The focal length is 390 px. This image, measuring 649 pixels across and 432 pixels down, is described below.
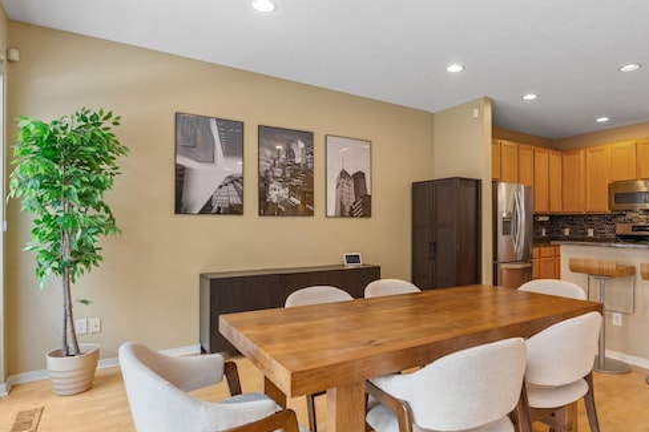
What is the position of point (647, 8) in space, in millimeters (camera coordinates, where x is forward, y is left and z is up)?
(2455, -2182, 1402)

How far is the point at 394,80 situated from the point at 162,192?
8.14 feet

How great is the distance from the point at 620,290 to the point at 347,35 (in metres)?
3.19

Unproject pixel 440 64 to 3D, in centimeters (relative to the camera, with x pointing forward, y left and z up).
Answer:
(353, -109, 140)

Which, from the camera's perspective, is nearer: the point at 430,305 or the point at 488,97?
the point at 430,305

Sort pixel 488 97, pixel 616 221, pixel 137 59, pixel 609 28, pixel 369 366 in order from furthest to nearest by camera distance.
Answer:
pixel 616 221 > pixel 488 97 > pixel 137 59 > pixel 609 28 > pixel 369 366

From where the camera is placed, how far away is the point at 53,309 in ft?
10.5

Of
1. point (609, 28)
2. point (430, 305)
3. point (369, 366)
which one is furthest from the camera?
point (609, 28)

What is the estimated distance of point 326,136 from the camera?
14.1 ft

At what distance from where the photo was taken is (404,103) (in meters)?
4.69

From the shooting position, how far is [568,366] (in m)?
1.49

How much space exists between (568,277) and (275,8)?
3438 mm

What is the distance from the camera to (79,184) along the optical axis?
2.75m

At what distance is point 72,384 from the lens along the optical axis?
283cm

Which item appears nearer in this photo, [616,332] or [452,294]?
[452,294]

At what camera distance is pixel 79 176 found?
109 inches

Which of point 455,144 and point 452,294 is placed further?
point 455,144

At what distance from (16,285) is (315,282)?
2.32 metres

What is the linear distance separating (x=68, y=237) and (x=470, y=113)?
13.4 feet

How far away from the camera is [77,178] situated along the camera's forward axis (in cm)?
276

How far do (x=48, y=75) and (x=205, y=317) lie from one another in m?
2.26

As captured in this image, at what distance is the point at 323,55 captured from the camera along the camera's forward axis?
3.46 meters

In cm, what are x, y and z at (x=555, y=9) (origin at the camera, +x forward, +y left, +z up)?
(255, -159, 141)
